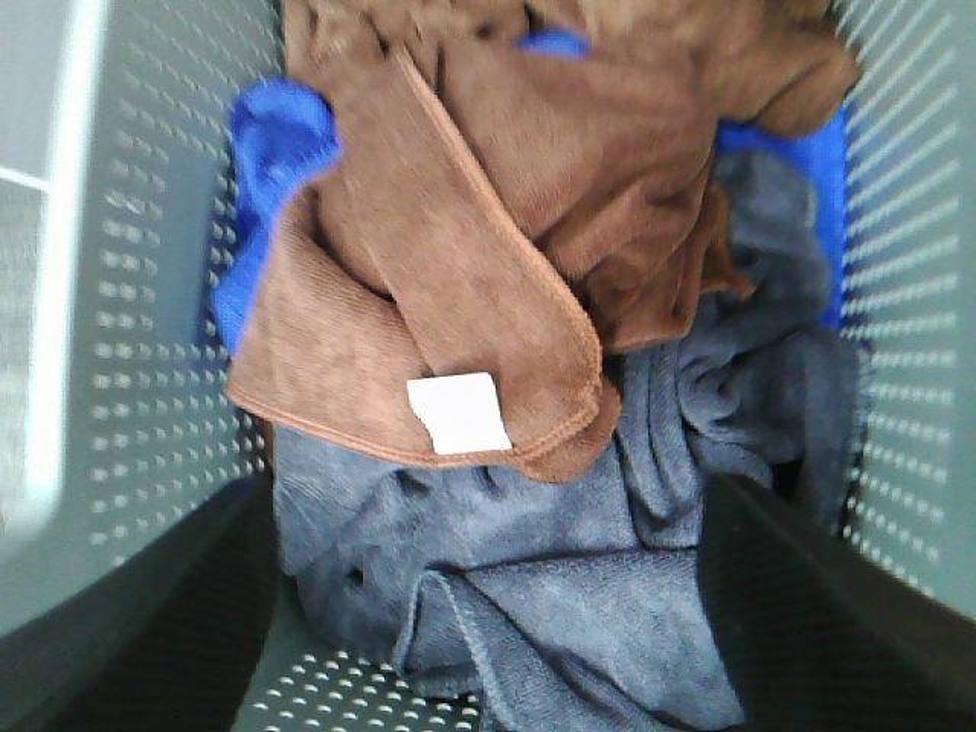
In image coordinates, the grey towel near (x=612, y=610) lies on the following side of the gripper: right.
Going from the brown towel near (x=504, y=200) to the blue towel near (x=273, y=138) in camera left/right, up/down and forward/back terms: 9.5 centimetres left, 4.0 centimetres up and 7.8 centimetres forward.
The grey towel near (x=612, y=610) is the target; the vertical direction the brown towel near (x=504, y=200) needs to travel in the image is down.
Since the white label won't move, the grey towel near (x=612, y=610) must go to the left in the image to meet it.
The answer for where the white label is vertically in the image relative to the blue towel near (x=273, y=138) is down.
